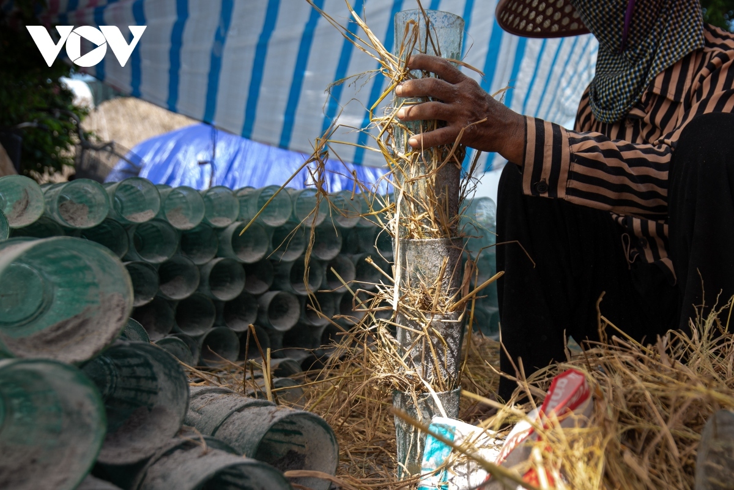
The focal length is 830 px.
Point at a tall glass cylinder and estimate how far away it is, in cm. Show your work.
Location: (426, 164)
Opposite edges: (426, 11), (426, 236)
Apparent size = 236 - 11 = 225 px
Actual size ≈ 27.0 cm
Distance = focal length × actual size / apparent size = 830 × 27.0 / 225 = 99.6 cm
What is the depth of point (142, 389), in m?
0.75
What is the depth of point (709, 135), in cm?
103.9
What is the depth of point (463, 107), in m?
0.97
